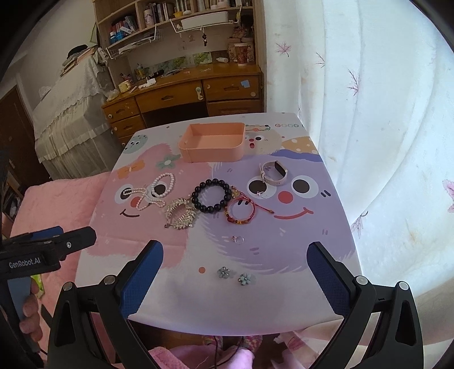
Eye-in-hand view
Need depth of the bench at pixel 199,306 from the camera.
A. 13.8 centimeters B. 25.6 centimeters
B
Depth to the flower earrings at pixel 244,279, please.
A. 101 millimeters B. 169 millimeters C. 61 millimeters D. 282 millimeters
D
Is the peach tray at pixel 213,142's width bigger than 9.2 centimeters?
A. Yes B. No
A
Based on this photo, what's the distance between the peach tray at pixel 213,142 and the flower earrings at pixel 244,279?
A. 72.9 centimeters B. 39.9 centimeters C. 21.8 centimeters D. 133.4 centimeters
B
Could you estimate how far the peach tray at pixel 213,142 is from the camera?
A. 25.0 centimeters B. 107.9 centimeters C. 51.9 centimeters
C
